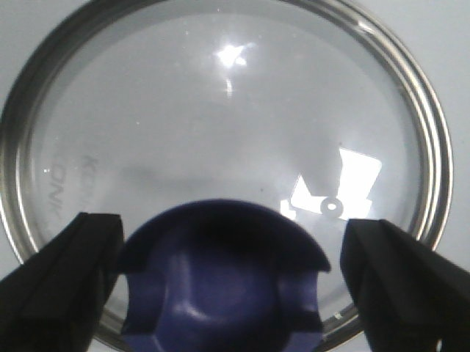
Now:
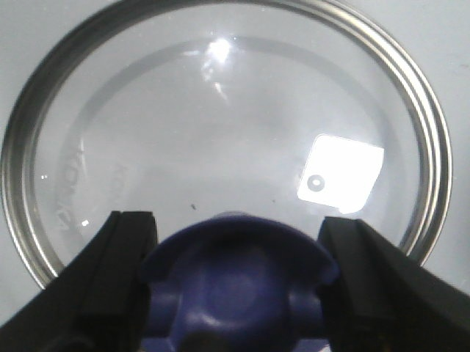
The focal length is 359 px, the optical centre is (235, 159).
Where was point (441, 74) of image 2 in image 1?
out of view
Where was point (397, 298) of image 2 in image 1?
on the gripper
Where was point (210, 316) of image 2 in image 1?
moved
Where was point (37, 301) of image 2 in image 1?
on the gripper
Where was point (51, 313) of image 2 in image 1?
on the gripper
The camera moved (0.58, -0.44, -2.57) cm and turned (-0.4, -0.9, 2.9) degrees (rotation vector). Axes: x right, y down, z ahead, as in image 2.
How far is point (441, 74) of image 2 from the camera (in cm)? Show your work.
Same point in image 1: out of view, so can't triangulate
Estimated depth ≈ 15.6 cm
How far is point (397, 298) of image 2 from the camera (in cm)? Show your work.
Same point in image 1: it moves with the camera, so can't triangulate
Estimated depth ≈ 7.9 cm
